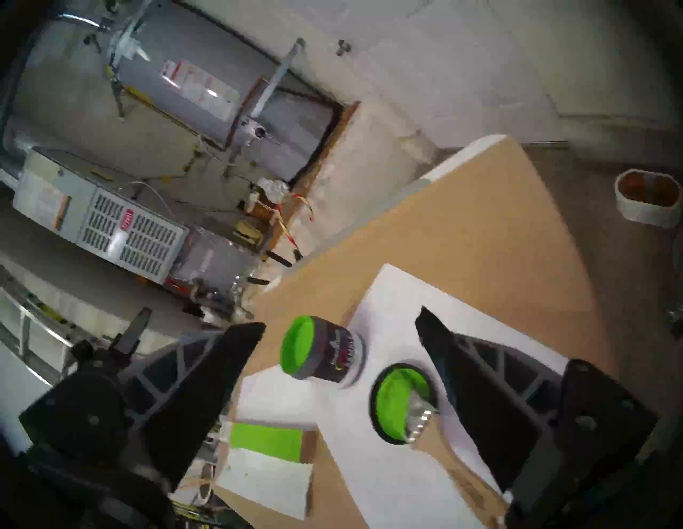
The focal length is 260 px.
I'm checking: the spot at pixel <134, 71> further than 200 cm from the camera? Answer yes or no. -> No.
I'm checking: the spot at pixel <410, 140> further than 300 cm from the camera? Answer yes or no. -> No.
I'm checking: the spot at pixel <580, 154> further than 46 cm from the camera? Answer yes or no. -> Yes.
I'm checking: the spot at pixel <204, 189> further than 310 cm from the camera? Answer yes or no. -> No.
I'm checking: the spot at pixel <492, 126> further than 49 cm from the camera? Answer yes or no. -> Yes.
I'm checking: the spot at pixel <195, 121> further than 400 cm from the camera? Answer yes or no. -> No.
